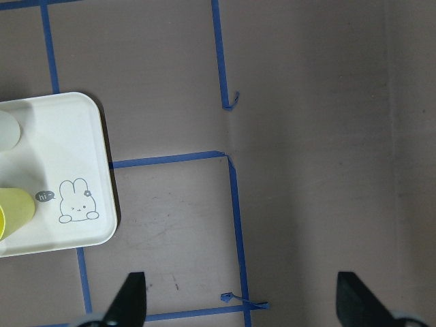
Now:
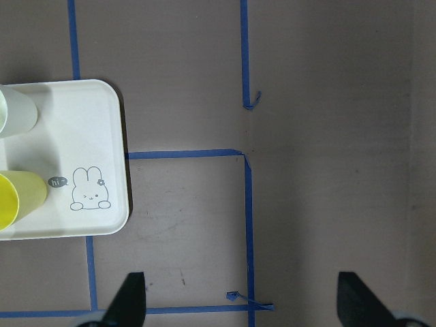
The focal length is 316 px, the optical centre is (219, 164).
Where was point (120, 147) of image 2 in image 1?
[104, 157]
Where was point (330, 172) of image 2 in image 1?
[314, 167]
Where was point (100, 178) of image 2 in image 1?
[86, 189]
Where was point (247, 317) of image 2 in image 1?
[243, 317]
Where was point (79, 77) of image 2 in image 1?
[58, 91]
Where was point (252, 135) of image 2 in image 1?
[234, 135]
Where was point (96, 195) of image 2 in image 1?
[84, 207]
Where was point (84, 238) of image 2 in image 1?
[75, 250]
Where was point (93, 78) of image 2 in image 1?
[72, 91]
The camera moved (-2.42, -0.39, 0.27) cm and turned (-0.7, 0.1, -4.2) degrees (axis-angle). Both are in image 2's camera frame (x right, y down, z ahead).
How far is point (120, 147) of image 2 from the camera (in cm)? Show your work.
Same point in image 1: (104, 157)
Lens distortion: small
Without the rotation = (104, 157) rotated by (0.7, -0.1, 4.2) degrees = (104, 145)
Disparity in x = 104 − 120 = -16 px
Pixels from centre = 104 − 219 = -115 px
Depth = (focal length × move right − pixels from centre × move ahead) / disparity = (316 × (-2.42) − (-115) × 0.27) / (-16) = (-764.72 − (-31.05)) / (-16) = -733.67 / (-16) = 45.9 cm
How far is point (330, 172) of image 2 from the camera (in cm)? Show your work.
Same point in image 1: (314, 167)
Lens distortion: small
Without the rotation = (314, 167) rotated by (0.7, -0.1, 4.2) degrees = (313, 170)
Disparity in x = 313 − 330 = -17 px
Pixels from centre = 313 − 219 = 94 px
Depth = (focal length × move right − pixels from centre × move ahead) / disparity = (316 × (-2.42) − 94 × 0.27) / (-17) = (-764.72 − 25.38) / (-17) = -790.1 / (-17) = 46.5 cm
